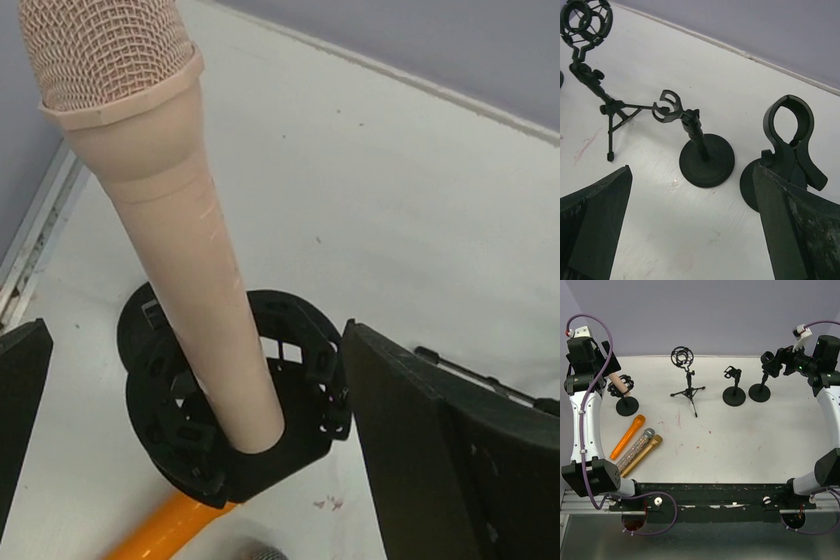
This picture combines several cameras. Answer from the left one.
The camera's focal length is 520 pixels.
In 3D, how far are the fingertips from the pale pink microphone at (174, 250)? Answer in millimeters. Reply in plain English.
Right now, the pale pink microphone at (174, 250) is 35 millimeters from the gripper tips.
